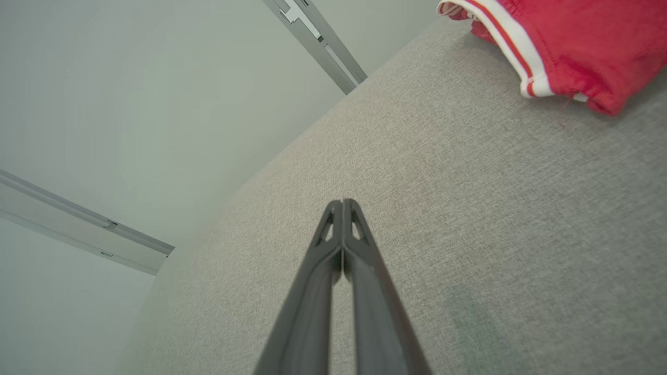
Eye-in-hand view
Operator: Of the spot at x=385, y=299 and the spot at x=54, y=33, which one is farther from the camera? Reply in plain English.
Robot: The spot at x=54, y=33 sits farther back.
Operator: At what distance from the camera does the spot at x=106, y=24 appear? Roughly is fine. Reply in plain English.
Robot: That's 56 centimeters.
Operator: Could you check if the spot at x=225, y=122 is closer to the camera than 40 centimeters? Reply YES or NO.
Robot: NO
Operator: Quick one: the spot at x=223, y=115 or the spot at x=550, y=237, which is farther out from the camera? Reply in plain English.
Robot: The spot at x=223, y=115 is more distant.
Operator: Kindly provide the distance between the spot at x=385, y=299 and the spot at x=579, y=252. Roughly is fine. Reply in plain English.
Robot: My estimate is 12 centimeters.
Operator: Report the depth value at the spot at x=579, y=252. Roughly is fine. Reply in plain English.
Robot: 12 centimeters from the camera.
